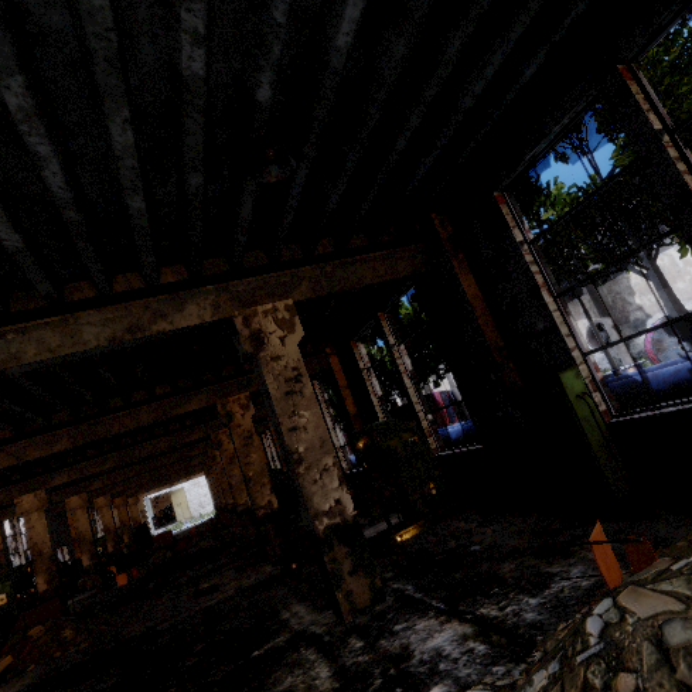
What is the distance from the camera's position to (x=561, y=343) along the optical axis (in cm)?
548

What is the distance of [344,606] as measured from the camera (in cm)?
527

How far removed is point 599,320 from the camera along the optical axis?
28228 mm

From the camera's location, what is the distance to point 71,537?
29757mm

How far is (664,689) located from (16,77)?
4.48m

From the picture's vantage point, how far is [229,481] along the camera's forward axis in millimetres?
16546

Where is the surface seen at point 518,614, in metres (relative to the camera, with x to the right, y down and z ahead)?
(1.49, 2.30, 3.90)

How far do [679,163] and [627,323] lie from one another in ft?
90.2

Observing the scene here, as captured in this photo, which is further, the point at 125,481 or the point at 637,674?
the point at 125,481

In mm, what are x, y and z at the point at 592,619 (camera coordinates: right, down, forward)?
(1304, 1437, 2387)

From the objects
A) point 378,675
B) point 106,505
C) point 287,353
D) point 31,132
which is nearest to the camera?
point 31,132

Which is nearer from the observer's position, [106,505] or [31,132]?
[31,132]

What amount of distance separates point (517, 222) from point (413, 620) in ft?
15.6

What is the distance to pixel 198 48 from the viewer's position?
2.89 metres

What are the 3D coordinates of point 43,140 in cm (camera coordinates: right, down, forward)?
(-209, -142, 317)

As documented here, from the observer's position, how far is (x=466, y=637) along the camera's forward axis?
3885mm

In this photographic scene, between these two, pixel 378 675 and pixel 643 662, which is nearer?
pixel 643 662

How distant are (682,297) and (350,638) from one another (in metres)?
27.1

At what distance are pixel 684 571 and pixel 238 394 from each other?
34.2 ft

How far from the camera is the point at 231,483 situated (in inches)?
651

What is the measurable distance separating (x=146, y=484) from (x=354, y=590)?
30617mm

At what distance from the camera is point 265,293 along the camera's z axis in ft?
20.4

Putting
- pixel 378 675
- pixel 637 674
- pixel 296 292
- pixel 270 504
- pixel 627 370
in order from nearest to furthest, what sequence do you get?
pixel 637 674
pixel 378 675
pixel 296 292
pixel 270 504
pixel 627 370
